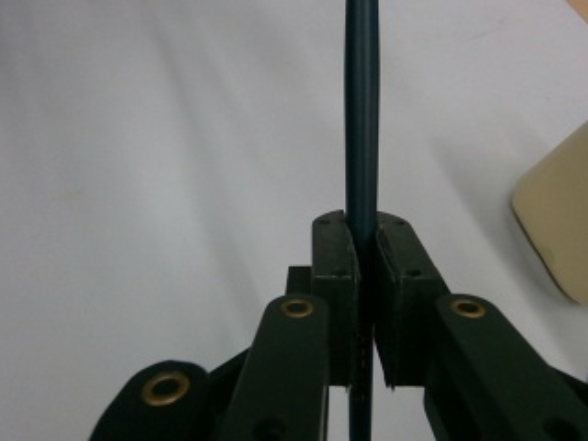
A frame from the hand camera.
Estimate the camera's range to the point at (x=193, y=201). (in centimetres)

19.2

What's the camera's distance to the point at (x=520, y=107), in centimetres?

27.0

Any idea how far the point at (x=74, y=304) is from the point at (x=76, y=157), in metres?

0.071

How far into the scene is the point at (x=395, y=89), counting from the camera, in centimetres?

25.5

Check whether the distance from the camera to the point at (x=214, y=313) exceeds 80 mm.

yes

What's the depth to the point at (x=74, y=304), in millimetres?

163

